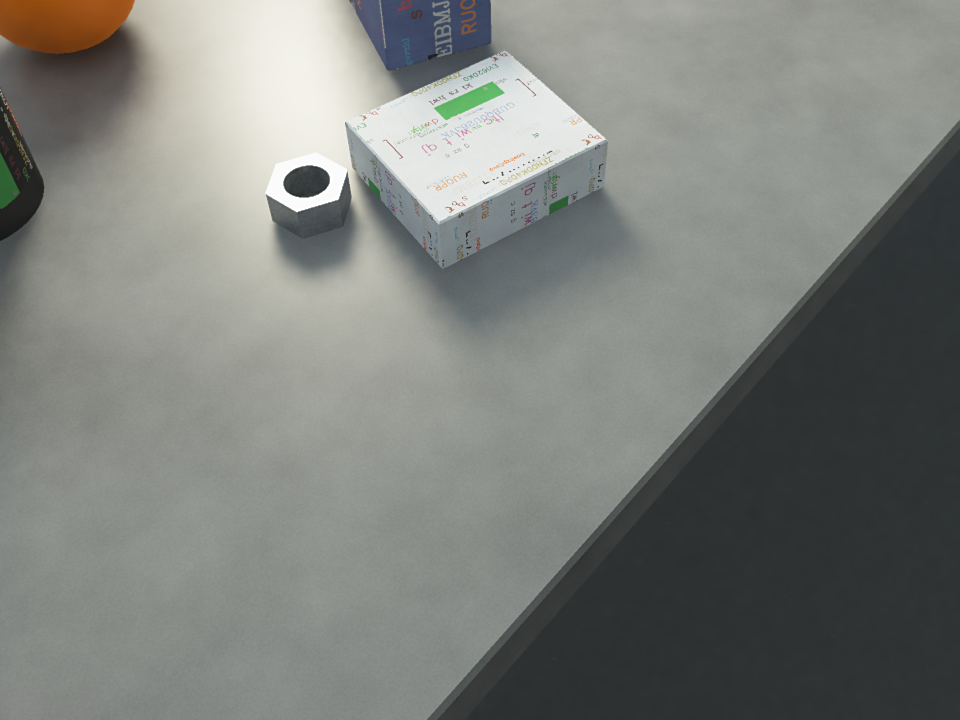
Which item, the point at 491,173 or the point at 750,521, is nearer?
the point at 491,173

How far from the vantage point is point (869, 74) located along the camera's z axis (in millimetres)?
533

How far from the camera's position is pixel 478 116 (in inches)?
18.88

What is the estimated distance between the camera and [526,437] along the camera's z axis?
0.41 m

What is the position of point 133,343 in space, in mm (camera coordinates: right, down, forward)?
(-141, -7, 443)

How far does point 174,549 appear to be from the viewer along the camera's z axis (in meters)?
0.39

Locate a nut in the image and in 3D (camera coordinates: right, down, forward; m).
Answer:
(305,182), at (-0.078, -0.079, 0.488)

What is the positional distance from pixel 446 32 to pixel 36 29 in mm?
196

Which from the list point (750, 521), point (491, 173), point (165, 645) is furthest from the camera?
point (750, 521)

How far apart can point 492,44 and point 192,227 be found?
0.18m

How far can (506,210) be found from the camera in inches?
18.13

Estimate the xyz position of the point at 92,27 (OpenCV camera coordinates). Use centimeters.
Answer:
(-18.8, -16.2, 53.1)

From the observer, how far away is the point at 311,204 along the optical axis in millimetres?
465

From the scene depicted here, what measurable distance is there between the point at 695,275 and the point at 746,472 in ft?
3.02

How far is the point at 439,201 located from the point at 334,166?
6.0 cm

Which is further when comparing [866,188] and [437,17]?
[437,17]

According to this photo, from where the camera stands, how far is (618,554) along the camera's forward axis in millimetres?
1268

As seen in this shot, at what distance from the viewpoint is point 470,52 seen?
552 mm
